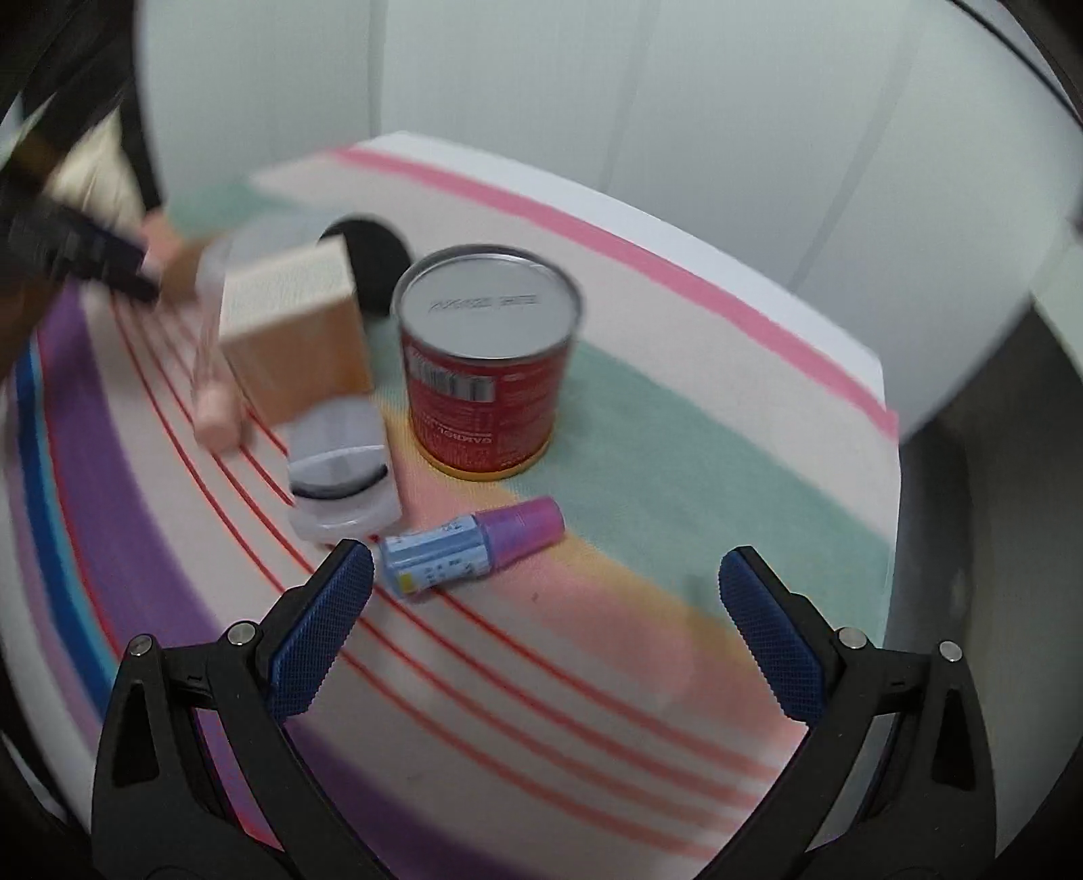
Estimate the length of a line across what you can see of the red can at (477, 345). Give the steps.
True span ≈ 7.8 cm
Edges: (445, 468), (504, 246)
Span in the image = √((504 − 445)² + (468 − 246)²) = 230 px
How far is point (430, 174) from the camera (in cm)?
30.0
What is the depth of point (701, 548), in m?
0.15
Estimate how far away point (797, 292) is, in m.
0.71
